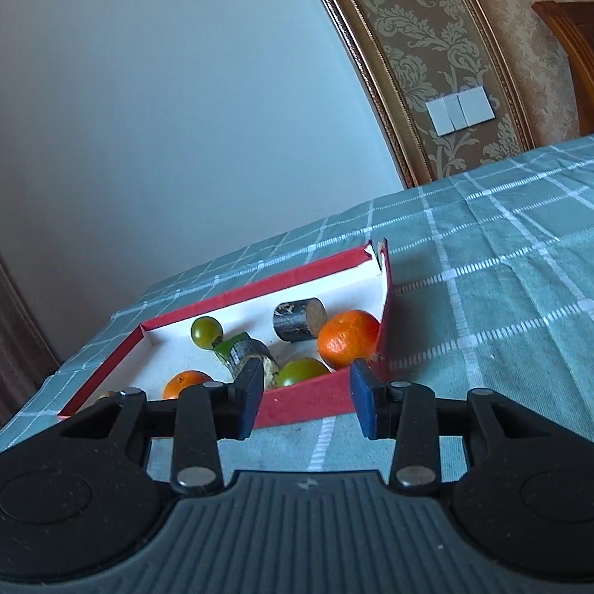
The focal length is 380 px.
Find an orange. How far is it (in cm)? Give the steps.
Pixel: (349, 339)
Endpoints: (318, 349), (380, 327)
Apparent size = sqrt((380 - 318)**2 + (349 - 327)**2) = 66 px
Actual size ~ 4.4 cm
Distance from the camera = focal length * actual size / apparent size = 380 * 4.4 / 66 = 25.3 cm
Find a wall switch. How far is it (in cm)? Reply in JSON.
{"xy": [456, 111], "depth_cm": 80.4}
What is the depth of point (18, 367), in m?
0.90
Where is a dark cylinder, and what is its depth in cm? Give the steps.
Pixel: (299, 319)
Endpoints: (273, 325), (326, 316)
Apparent size = sqrt((326 - 273)**2 + (325 - 316)**2) = 54 px
Actual size ~ 4.6 cm
Distance from the camera = focal length * actual size / apparent size = 380 * 4.6 / 54 = 32.4 cm
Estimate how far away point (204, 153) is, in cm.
90.3
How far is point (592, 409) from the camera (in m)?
0.13
